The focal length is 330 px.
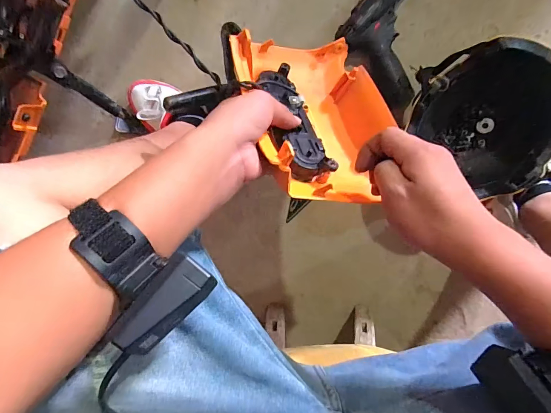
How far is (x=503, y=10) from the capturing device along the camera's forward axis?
615mm

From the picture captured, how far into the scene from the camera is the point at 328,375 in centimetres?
35.9

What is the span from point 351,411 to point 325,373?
70 millimetres

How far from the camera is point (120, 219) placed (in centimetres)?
21.8

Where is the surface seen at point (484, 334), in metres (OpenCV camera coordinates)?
(0.214, 0.131, 0.334)

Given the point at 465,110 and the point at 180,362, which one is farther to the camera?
the point at 465,110

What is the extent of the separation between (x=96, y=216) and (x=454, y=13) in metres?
0.712

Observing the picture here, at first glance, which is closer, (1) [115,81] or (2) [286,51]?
(2) [286,51]

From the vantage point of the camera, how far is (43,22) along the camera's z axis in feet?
1.503

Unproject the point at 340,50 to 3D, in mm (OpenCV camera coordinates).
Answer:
(91, -219, 456)

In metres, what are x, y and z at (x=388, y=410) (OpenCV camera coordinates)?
(0.100, 0.180, 0.288)

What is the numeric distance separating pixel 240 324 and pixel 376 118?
0.899 ft

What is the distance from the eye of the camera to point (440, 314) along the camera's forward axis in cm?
69.0

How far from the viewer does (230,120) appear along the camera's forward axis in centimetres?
26.8

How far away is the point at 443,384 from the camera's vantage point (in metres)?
0.296

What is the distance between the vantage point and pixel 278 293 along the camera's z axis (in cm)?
70.3

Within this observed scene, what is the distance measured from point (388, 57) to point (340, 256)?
1.306ft

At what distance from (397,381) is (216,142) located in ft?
0.936

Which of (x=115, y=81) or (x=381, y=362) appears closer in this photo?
(x=381, y=362)

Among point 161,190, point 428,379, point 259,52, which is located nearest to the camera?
point 161,190

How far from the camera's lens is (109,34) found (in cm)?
66.7

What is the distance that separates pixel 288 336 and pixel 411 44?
0.637m

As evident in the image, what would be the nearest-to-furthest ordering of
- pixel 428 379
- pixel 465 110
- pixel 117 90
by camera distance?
pixel 428 379 → pixel 465 110 → pixel 117 90
